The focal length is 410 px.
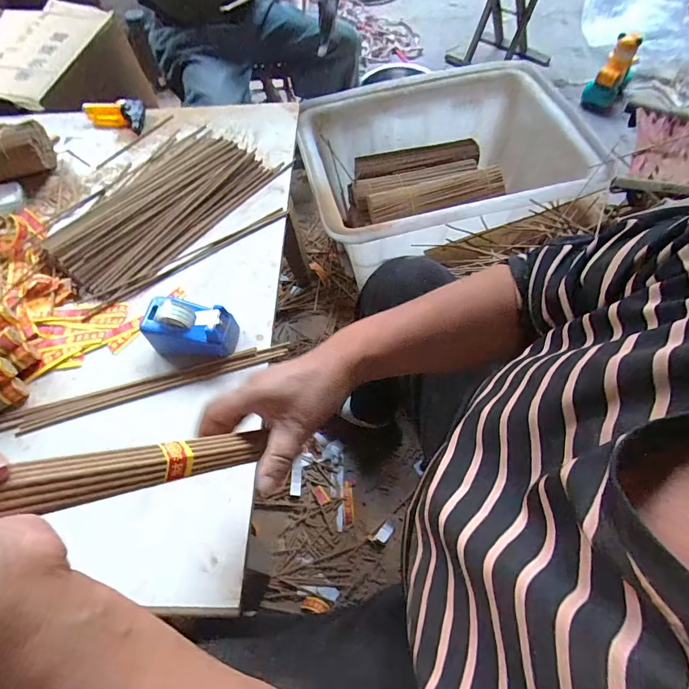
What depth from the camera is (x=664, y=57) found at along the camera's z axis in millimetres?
1377

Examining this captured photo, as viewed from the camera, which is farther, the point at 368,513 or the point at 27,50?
the point at 27,50

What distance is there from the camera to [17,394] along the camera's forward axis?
1.563ft

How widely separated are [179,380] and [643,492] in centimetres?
44.9

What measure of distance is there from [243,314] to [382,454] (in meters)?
0.469

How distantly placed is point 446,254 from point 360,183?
32.7 cm

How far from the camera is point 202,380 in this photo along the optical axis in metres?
0.494

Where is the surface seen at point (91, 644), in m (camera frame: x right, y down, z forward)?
(-0.094, 0.111, 0.153)

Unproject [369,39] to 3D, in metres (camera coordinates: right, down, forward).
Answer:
(0.094, -1.137, 1.537)

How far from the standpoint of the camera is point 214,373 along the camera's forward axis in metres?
0.494

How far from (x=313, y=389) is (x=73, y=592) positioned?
178mm

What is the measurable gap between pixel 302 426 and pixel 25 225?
573 mm

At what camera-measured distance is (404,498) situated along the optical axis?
2.690 feet

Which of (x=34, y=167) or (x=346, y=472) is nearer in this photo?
(x=34, y=167)

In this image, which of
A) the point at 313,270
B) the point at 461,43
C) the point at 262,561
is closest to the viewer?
the point at 262,561

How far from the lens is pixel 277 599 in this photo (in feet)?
2.439

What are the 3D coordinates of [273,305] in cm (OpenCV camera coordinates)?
(-9.1, -4.9, 52.6)

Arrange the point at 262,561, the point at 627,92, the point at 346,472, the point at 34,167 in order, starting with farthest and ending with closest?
the point at 627,92 > the point at 346,472 > the point at 262,561 > the point at 34,167

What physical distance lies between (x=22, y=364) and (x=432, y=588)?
51.6 cm

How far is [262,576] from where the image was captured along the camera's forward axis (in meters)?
0.758

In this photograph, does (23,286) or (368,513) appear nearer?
(23,286)

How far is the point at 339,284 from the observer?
1.058 meters

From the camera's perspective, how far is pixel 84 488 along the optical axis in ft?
0.650
